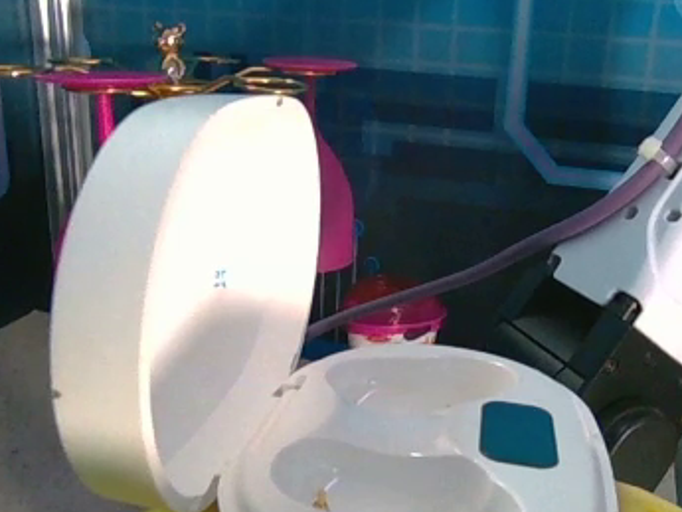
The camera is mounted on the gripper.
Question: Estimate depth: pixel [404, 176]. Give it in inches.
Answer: 30.9

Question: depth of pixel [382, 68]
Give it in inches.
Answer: 29.9

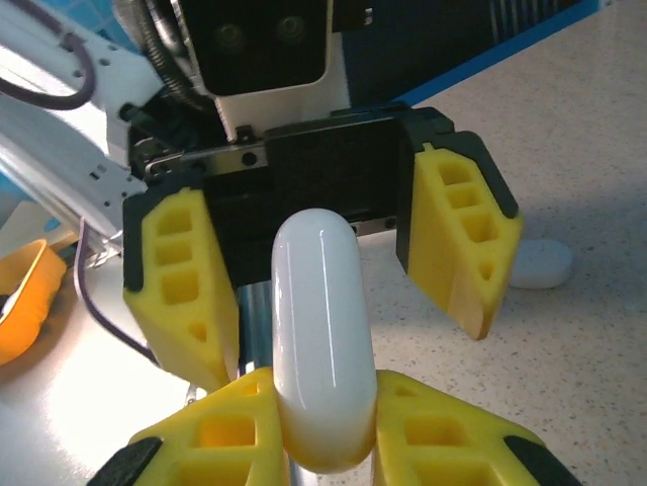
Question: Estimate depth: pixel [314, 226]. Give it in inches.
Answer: 3.7

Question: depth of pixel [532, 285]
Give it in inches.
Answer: 13.5

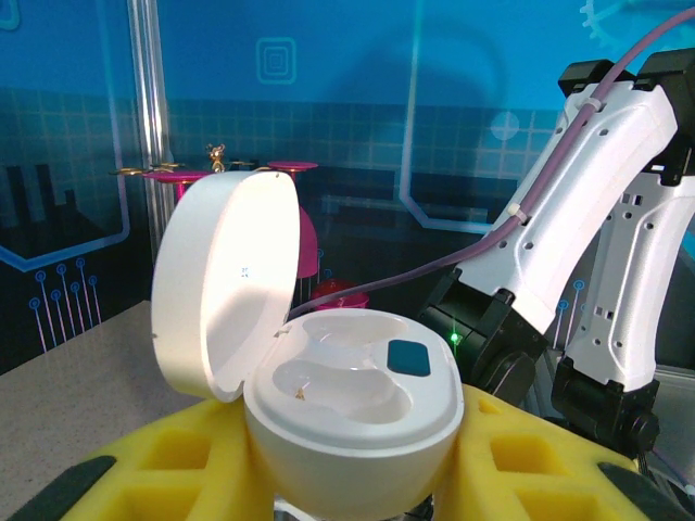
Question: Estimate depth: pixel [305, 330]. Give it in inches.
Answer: 3.7

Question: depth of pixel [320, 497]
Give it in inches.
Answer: 2.8

